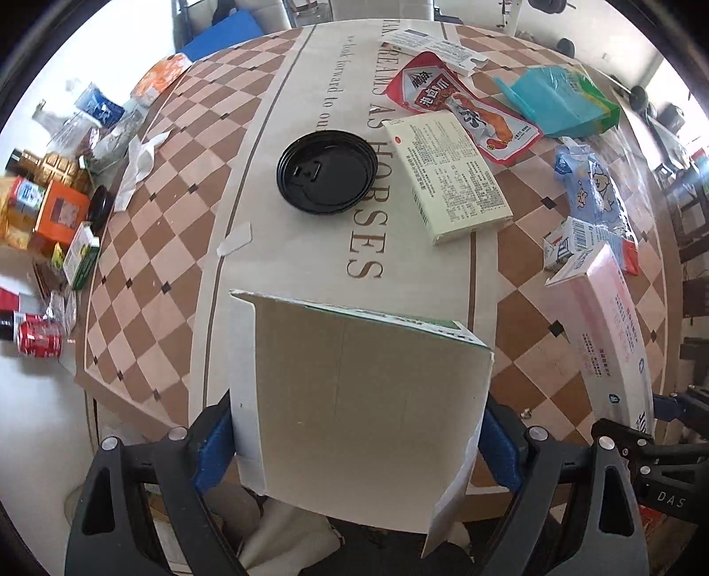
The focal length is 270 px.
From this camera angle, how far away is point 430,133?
22.3 centimetres

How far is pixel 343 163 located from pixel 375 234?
80 millimetres

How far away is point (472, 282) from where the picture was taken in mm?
212

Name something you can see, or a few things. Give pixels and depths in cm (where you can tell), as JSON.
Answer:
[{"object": "red can", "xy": [40, 339]}, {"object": "teal bag", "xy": [554, 102]}, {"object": "black cup lid", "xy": [327, 172], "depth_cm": 23.7}, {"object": "checkered round table", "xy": [155, 248], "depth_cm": 26.4}, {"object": "red snack pouch", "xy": [461, 107], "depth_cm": 22.8}, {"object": "cream leaflet box", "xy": [448, 175], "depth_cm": 21.4}]

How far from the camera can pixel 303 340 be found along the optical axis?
8.0 cm

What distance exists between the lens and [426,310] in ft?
0.702

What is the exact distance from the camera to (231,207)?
0.830 feet

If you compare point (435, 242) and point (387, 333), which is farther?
point (435, 242)

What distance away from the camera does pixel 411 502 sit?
0.068 meters

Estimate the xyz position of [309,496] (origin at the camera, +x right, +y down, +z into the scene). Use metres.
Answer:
(-0.016, 0.065, 0.072)

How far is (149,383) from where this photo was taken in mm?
241

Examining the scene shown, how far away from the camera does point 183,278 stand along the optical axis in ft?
0.822

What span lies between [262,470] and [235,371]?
0.116 feet

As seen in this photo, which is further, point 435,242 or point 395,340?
point 435,242

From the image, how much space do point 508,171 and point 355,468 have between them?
0.279 m

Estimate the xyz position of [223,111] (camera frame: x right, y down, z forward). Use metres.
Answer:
(-0.194, -0.272, 0.285)

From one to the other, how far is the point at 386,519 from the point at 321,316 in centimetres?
7.0

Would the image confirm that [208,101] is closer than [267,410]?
No
